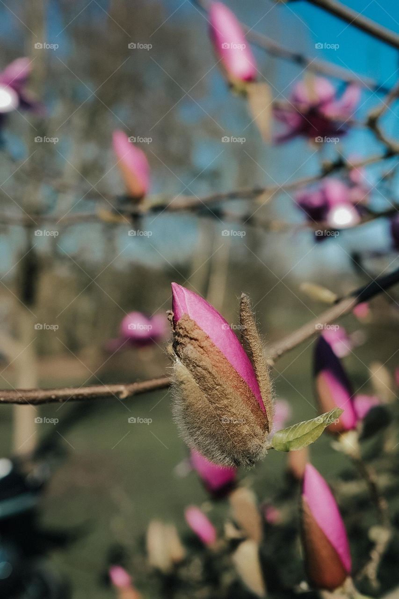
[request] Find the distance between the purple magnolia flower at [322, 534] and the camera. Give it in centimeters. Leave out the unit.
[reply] 28.5
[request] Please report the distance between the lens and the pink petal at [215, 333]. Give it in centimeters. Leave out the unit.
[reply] 23.3
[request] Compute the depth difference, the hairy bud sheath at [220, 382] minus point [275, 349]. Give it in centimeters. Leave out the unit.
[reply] -4.7
